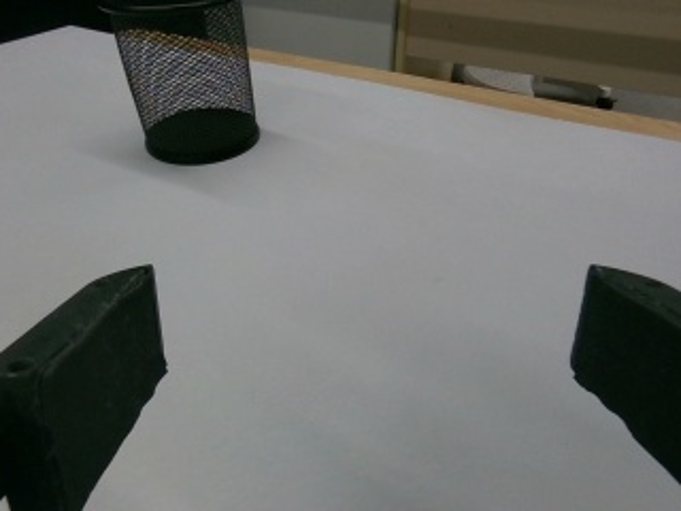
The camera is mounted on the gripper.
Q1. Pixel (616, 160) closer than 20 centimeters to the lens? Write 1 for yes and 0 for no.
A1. 0

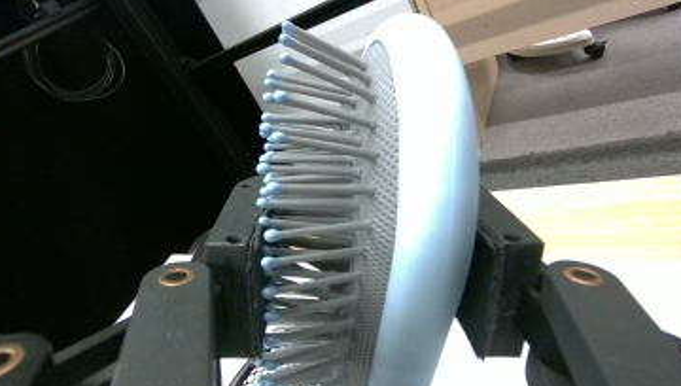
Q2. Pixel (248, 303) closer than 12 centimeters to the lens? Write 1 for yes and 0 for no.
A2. 1

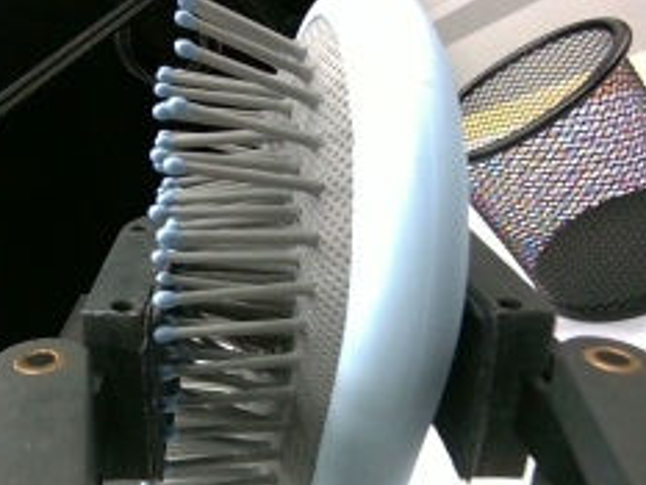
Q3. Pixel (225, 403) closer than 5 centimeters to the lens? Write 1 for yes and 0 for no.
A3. 0

